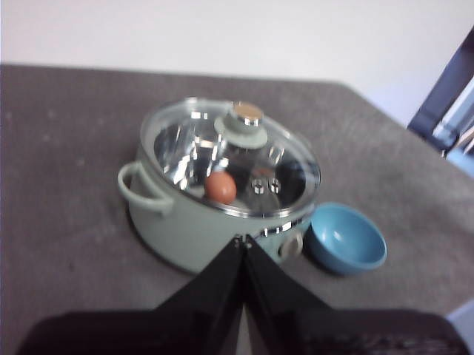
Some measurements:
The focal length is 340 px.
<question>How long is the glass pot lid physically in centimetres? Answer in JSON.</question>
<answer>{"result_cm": 23.8}</answer>
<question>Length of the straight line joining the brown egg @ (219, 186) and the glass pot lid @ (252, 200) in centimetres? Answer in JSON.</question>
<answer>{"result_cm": 8.7}</answer>
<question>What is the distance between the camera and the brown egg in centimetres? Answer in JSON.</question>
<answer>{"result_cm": 46.0}</answer>
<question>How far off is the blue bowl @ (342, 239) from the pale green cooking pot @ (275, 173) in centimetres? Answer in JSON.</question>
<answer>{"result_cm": 15.3}</answer>
